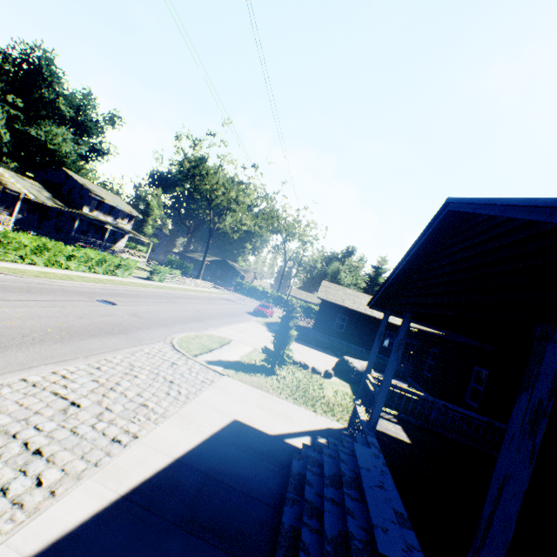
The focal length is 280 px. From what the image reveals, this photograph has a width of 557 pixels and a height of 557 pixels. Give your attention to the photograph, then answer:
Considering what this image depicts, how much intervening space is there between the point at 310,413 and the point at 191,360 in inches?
199

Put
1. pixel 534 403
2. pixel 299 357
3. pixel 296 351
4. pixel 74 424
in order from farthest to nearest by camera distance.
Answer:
pixel 296 351
pixel 299 357
pixel 74 424
pixel 534 403

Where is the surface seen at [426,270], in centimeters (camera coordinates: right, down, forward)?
(388, -22, 732)

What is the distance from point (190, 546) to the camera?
4.01m

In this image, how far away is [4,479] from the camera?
13.2 feet

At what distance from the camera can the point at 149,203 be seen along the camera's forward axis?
2889 inches

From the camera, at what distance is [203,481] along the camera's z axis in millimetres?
5293

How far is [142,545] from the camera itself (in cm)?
381

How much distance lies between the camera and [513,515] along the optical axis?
9.05 feet

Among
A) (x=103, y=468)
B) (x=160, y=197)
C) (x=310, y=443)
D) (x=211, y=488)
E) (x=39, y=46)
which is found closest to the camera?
(x=103, y=468)

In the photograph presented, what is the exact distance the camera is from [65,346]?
8.73m

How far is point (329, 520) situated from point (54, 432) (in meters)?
5.11

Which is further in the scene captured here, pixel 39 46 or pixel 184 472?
pixel 39 46

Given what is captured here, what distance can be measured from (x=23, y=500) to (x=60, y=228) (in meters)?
43.7

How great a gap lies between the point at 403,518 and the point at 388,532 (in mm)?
626

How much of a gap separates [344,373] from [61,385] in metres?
14.5

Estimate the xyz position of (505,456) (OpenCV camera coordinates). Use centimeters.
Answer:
(236, 185, 290)

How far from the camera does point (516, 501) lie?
2.77 meters

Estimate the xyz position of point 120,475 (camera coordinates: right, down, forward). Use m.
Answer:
(-2.72, 3.39, 4.79)

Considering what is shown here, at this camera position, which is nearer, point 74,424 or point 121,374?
point 74,424

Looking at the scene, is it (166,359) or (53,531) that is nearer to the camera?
(53,531)

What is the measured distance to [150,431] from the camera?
6.18m

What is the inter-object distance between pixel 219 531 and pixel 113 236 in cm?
5126
